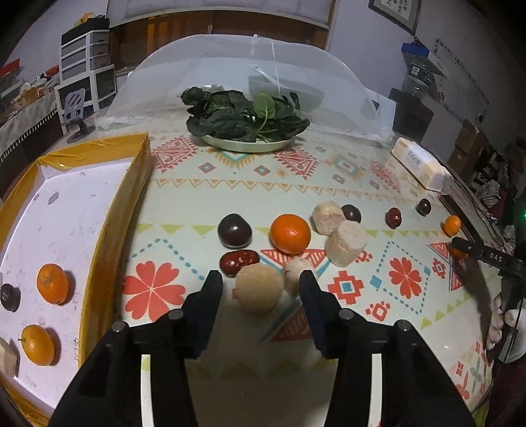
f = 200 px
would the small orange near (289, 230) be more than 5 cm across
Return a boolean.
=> False
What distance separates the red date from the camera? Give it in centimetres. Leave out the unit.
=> 14.4
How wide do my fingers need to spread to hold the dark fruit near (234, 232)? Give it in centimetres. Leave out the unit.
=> 3.0
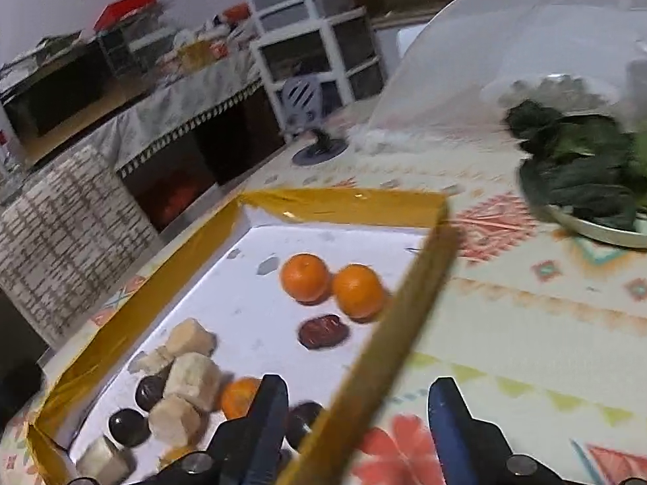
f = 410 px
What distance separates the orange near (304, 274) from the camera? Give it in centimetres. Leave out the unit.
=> 29.5
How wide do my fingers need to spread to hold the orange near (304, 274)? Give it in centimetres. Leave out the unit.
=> 4.0
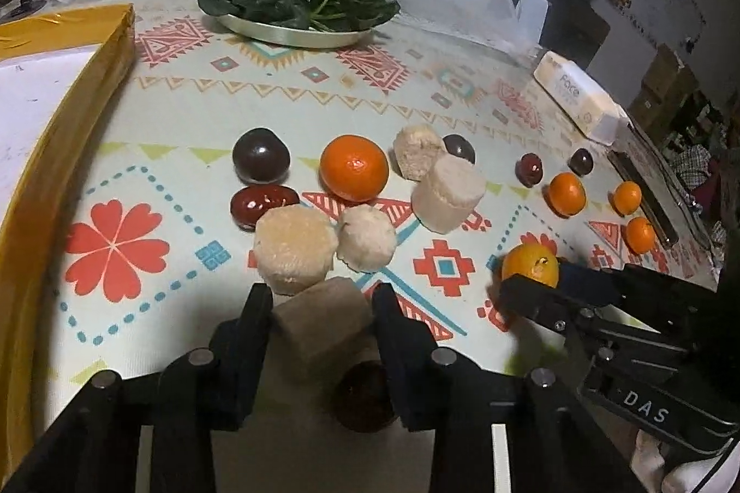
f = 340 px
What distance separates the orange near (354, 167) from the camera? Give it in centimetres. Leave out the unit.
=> 15.6
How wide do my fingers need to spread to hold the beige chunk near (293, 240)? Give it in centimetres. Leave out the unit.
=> 3.2
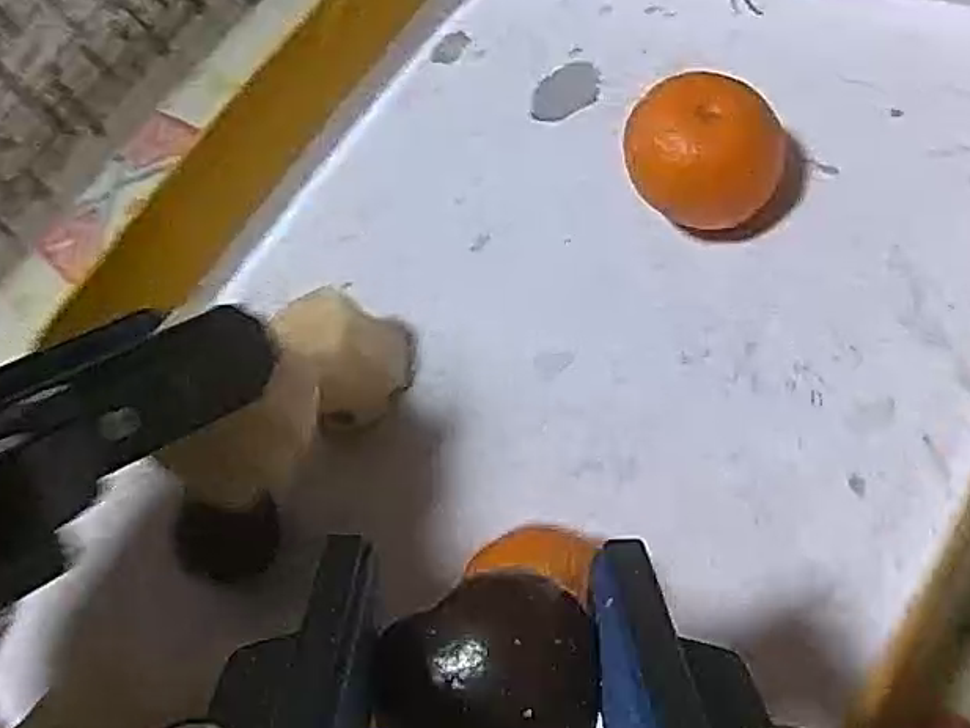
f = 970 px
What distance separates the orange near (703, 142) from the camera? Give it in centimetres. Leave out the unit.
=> 20.4
